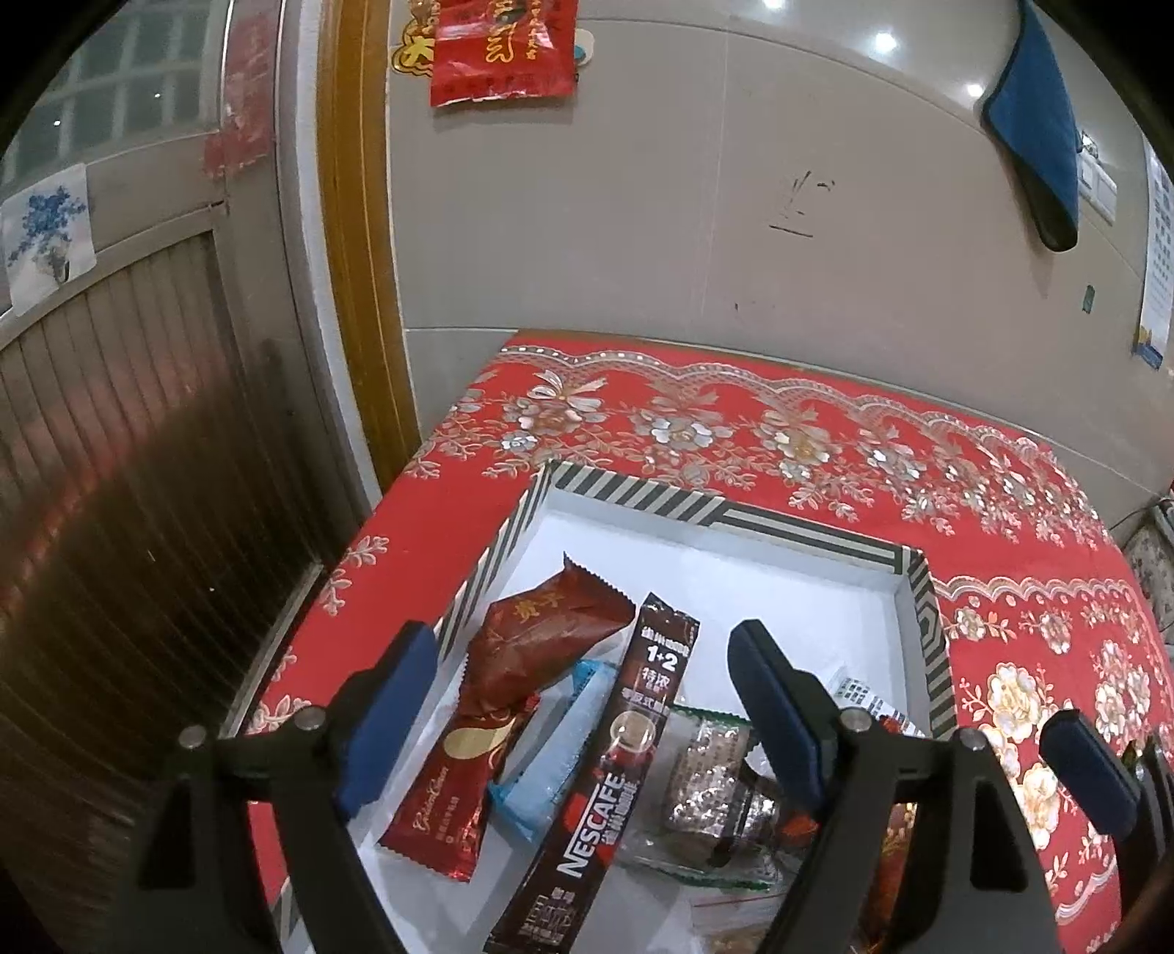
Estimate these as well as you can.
| true width of the dark red snack packet at pixel (532, 637) (m) | 0.038 |
